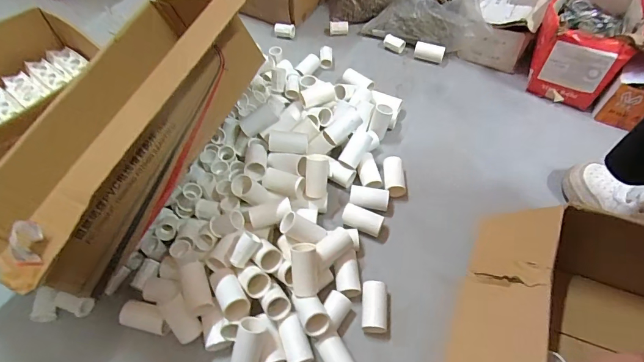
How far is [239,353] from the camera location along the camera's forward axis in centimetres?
40.1

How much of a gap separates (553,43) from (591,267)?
1.101 ft

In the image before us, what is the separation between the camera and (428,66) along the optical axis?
0.710m

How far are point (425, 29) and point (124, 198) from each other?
0.589 metres

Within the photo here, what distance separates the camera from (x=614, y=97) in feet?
1.890

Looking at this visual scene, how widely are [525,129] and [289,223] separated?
0.427 metres

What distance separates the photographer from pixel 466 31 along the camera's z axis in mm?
658

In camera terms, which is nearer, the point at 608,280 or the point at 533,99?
the point at 608,280

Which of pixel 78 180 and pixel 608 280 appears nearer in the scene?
pixel 78 180

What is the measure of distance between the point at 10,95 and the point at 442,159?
0.687m

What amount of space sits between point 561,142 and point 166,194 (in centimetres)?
58.6

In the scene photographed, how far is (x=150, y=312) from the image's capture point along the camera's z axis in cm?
43.8

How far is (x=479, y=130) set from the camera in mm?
615

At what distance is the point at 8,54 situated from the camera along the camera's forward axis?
61.4 centimetres

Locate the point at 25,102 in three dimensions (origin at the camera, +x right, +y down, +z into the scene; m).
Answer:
(-0.464, -0.123, 0.586)

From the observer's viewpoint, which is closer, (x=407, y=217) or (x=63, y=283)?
(x=63, y=283)

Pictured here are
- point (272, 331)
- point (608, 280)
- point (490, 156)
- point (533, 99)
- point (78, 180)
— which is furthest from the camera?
point (533, 99)

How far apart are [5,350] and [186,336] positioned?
0.200 metres

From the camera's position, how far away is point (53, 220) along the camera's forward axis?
310 millimetres

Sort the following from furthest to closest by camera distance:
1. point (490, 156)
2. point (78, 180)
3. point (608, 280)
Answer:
point (490, 156) > point (608, 280) > point (78, 180)

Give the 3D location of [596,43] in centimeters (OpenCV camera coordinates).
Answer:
(40.4, -20.3, 55.2)

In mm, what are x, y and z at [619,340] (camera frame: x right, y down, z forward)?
(333, 179, 419)

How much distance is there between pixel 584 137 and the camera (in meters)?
0.592
